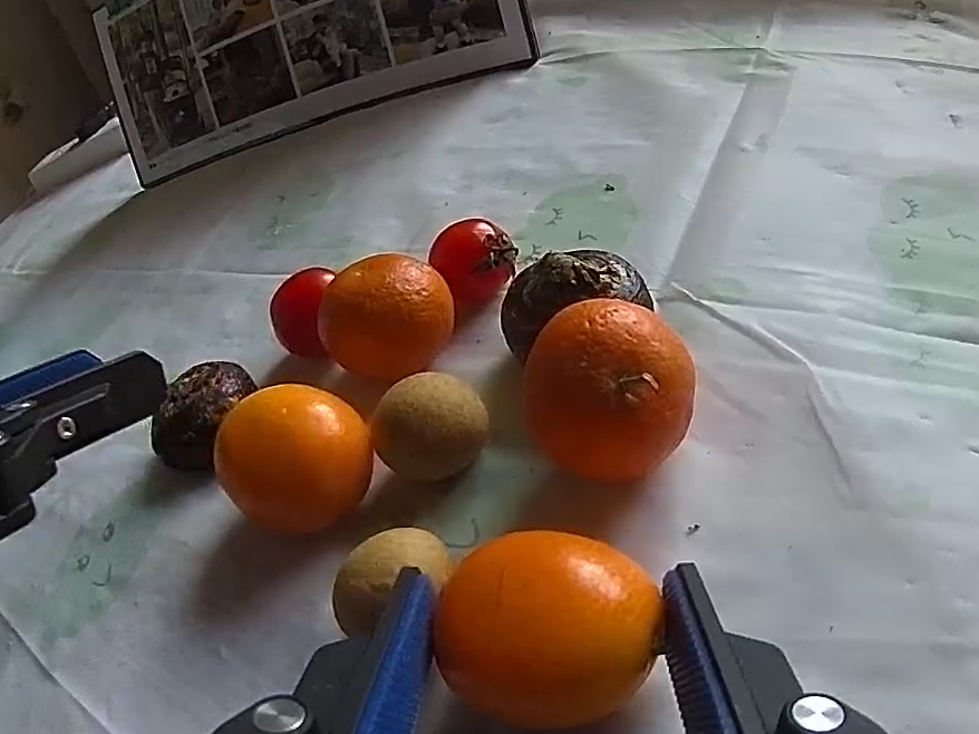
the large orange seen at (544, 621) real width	38 millimeters
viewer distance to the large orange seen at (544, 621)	106 millimeters
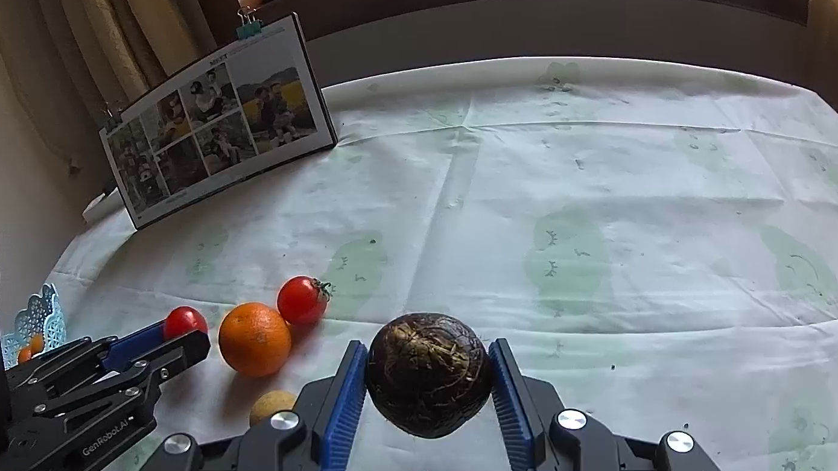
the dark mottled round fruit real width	39 millimeters
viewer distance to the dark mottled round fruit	105 millimeters
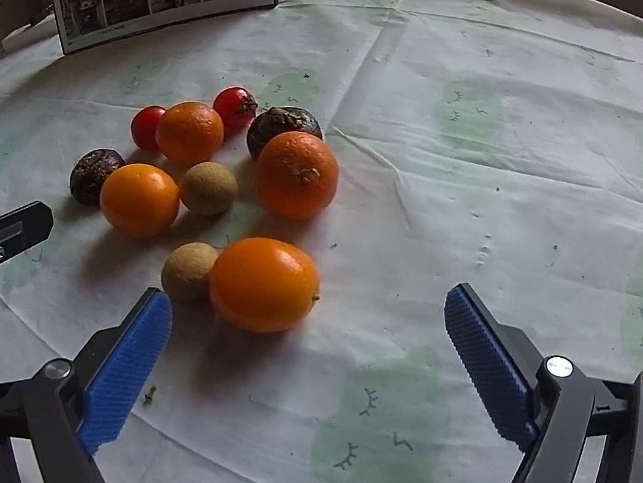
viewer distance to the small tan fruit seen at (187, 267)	145 millimeters
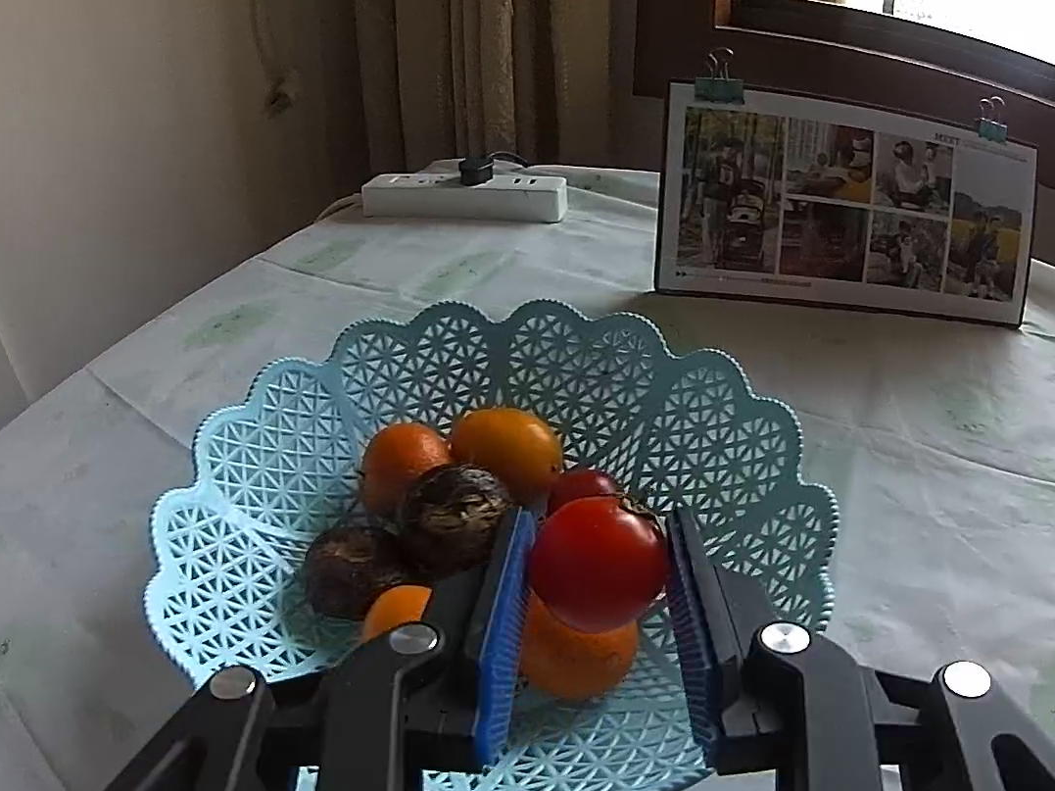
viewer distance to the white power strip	494 millimeters
